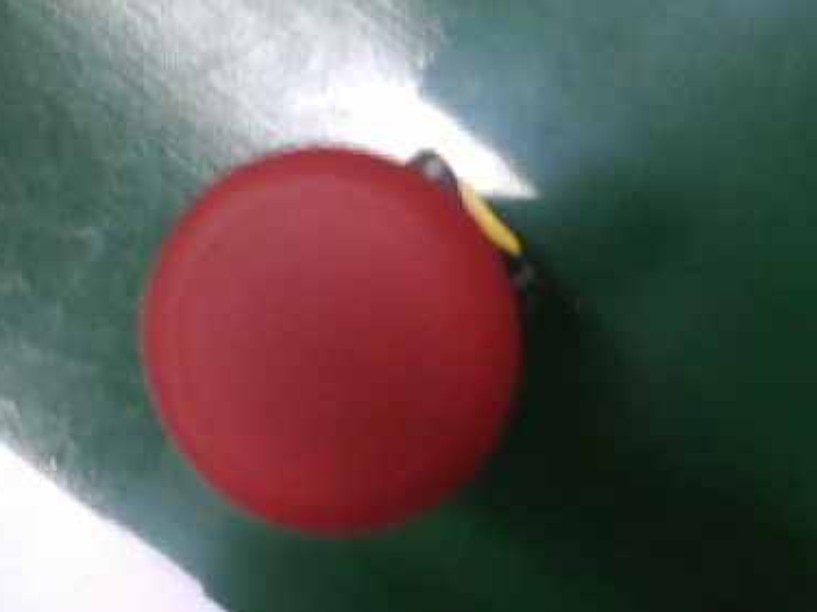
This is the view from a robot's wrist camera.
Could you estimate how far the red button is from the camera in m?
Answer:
About 0.102 metres.
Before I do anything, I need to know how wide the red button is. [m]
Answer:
About 0.037 metres.
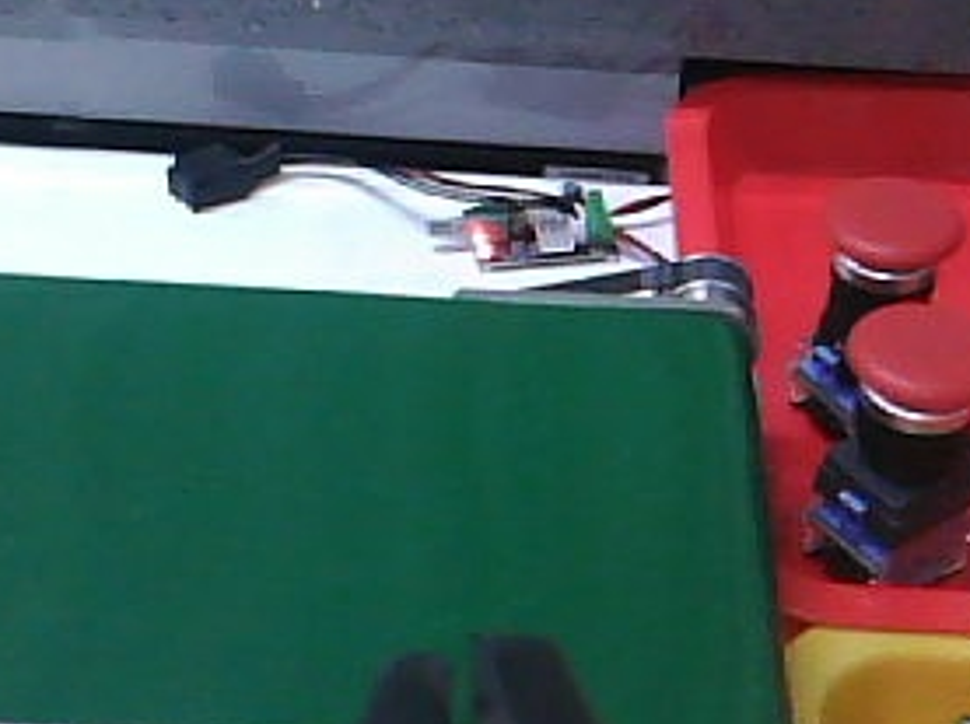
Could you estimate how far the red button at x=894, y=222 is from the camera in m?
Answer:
About 0.464 metres.
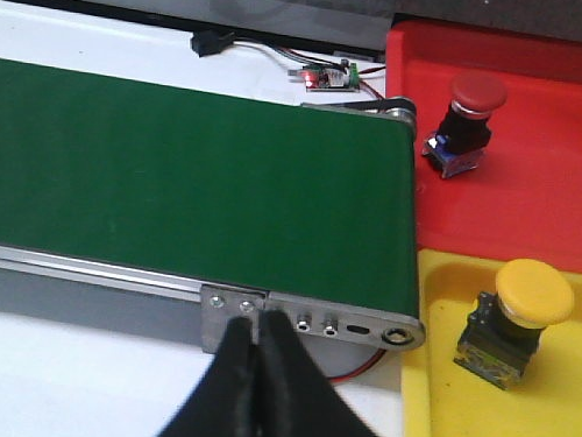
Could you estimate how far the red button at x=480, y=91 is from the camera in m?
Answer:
About 0.389 metres.
